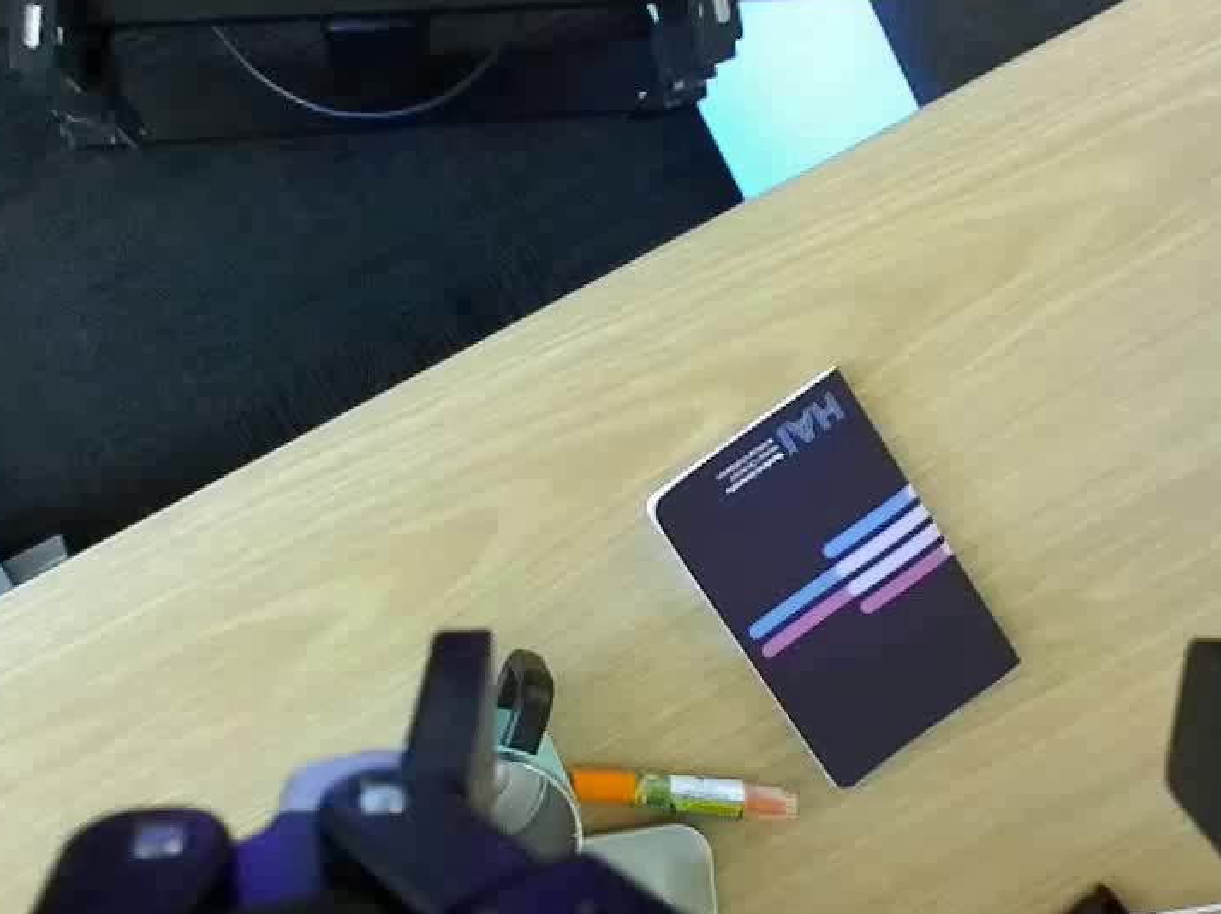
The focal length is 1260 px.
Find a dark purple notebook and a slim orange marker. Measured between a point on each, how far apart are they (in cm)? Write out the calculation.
Dark purple notebook: pixel (802, 531), depth ≈ 70.1 cm
Slim orange marker: pixel (696, 796), depth ≈ 70.9 cm
Gap in the image plane ≈ 16.1 cm
Depth gap = 70.9 − 70.1 = 0.8 cm
Total distance = √(gap in the image plane² + depth gap²) = √(16.1² + 0.8²) = 16.1 cm
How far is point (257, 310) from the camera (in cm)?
138.2
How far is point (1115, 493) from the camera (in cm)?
73.5
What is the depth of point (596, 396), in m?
0.685
